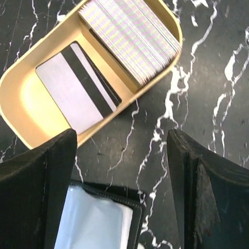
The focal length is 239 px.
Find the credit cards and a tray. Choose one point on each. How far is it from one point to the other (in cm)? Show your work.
Credit cards: pixel (131, 27), depth ≈ 20.4 cm
Tray: pixel (11, 107), depth ≈ 24.7 cm
Offset in the image plane ≈ 14.2 cm
Depth offset = 24.7 - 20.4 = 4.3 cm
Straight-line distance = sqrt(offset in the image plane^2 + depth offset^2) = sqrt(14.2^2 + 4.3^2) = 14.8 cm
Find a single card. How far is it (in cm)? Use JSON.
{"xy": [70, 100], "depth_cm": 26.1}
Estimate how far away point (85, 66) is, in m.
0.26
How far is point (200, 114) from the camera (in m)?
0.26
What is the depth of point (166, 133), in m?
0.27
